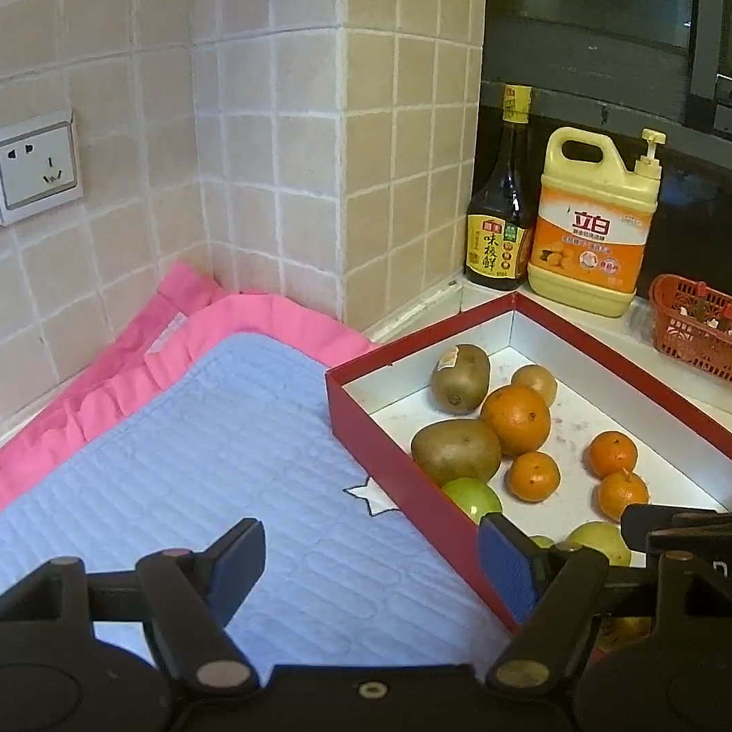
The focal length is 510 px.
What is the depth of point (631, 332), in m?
0.561
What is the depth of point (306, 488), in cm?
39.0
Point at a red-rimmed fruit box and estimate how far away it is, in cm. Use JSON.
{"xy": [691, 462], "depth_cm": 36.5}
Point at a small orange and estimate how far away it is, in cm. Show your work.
Position in the image: (535, 475)
Opposite edges: (519, 498), (548, 455)
Size in pixels = √((548 - 519)² + (498 - 455)²) = 52 px
True size ≈ 3.9 cm
Depth = focal length · true size / size in pixels = 510 · 3.9 / 52 = 38.2 cm
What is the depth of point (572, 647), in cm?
6.2
